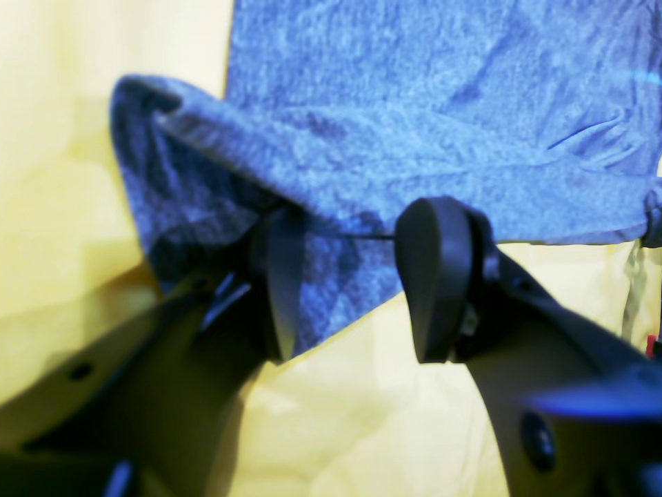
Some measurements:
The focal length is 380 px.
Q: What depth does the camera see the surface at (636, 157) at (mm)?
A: The depth is 399 mm.
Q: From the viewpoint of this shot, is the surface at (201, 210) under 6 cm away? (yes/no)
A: No
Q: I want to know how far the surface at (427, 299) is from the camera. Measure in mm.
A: Estimated at 89 mm.
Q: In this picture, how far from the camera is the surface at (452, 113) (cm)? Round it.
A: Somewhere near 20 cm.
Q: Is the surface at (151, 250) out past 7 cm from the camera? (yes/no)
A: Yes
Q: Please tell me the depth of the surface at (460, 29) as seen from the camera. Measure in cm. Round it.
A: I'd estimate 20 cm.
